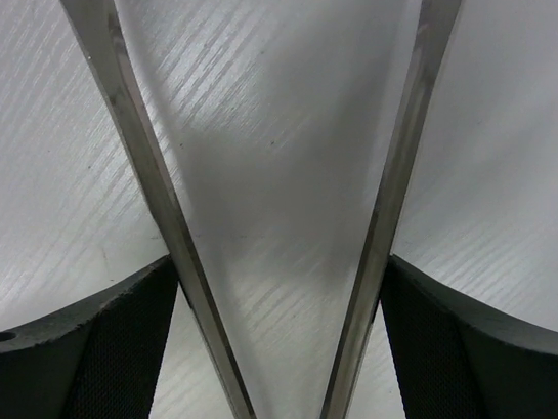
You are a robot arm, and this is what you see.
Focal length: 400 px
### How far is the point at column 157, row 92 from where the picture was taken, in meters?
It's 0.132 meters away.

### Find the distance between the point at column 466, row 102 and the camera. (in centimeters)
It's 13.3 centimeters away.

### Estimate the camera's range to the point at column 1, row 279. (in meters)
Its depth is about 0.154 meters.

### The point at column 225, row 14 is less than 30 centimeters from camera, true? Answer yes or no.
Yes.

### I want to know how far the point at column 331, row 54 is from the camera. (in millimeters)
It's about 128 millimeters away.

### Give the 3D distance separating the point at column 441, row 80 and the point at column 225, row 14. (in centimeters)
Close to 7.2 centimeters.

